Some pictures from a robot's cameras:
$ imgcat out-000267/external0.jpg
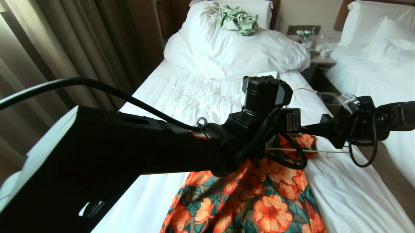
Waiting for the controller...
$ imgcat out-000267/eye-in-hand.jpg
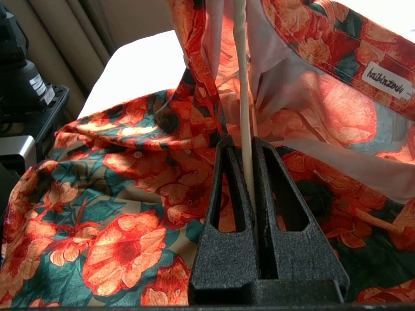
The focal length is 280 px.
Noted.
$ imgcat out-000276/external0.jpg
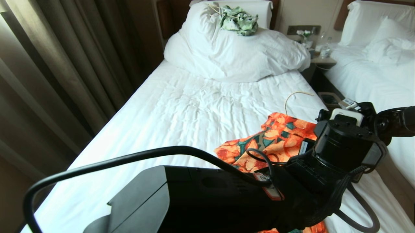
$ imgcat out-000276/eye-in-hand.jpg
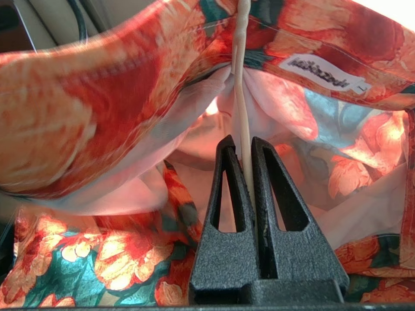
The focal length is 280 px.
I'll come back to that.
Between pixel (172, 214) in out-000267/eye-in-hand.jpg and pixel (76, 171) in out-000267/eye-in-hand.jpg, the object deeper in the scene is pixel (76, 171) in out-000267/eye-in-hand.jpg.
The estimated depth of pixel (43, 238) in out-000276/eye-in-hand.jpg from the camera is 351 mm.
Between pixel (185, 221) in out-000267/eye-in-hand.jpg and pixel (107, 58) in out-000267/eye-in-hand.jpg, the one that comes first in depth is pixel (185, 221) in out-000267/eye-in-hand.jpg.
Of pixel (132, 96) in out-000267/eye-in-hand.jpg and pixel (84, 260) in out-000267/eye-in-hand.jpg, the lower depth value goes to pixel (84, 260) in out-000267/eye-in-hand.jpg.
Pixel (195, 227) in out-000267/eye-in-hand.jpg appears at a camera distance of 302 mm.
